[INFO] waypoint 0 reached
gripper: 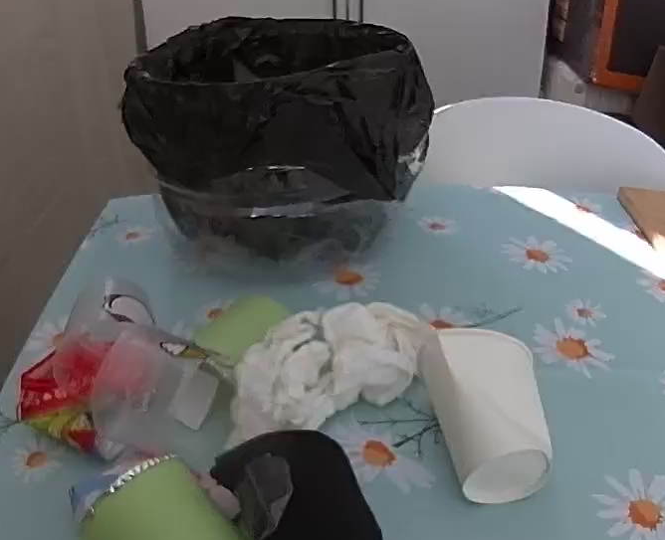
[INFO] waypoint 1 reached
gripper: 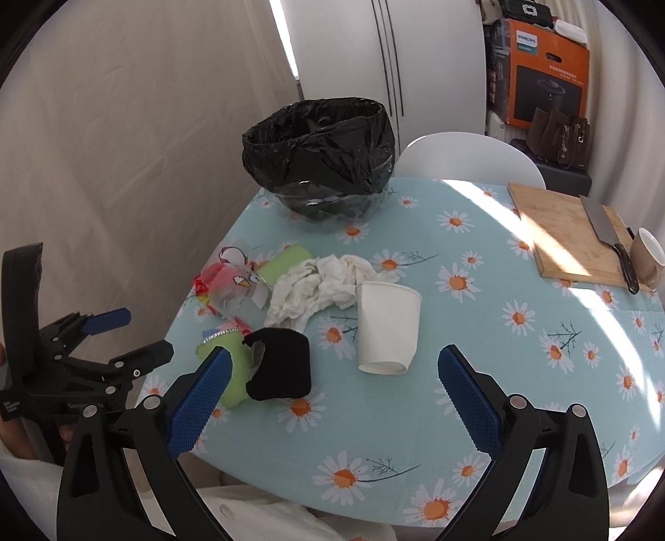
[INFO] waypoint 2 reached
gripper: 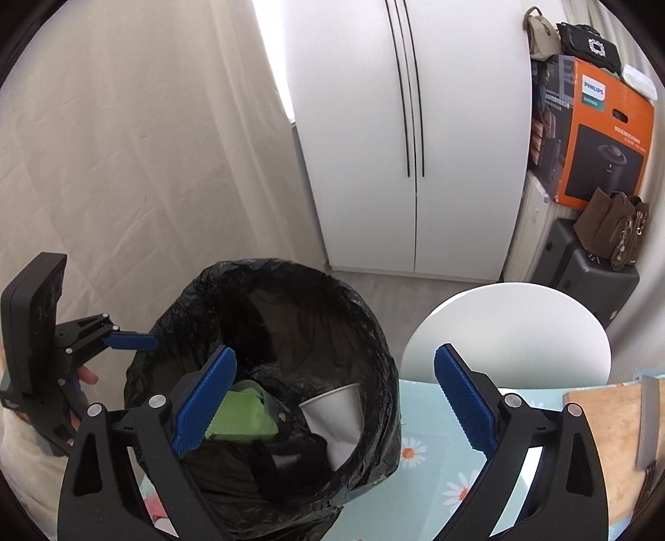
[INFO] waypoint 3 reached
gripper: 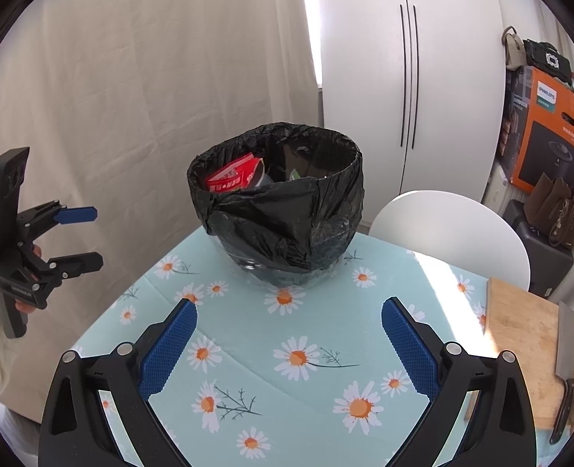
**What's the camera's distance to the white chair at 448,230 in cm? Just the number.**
38.6

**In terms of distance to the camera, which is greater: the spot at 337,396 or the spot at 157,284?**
spot at 157,284

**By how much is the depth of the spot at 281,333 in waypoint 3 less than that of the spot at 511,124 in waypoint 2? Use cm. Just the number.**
37.1

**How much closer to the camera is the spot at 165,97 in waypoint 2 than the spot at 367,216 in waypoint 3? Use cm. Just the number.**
107.2

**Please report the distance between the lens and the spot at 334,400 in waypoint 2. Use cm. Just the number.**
23.6

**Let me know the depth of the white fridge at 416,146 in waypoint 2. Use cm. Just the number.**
89.1

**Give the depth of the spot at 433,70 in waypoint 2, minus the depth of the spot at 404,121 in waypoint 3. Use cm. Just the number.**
-32.7

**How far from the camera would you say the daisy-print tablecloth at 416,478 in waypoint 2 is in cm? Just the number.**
22.0

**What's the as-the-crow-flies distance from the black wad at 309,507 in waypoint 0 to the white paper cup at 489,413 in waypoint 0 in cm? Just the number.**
11.5

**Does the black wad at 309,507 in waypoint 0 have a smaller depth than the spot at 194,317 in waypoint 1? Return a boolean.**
True

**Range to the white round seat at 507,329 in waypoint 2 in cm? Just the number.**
31.1

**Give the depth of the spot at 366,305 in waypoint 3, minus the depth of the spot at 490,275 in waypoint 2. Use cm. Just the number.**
-89.0

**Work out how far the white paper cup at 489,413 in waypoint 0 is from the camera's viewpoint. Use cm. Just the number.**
31.9

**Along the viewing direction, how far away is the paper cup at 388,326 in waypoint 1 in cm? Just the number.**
25.1

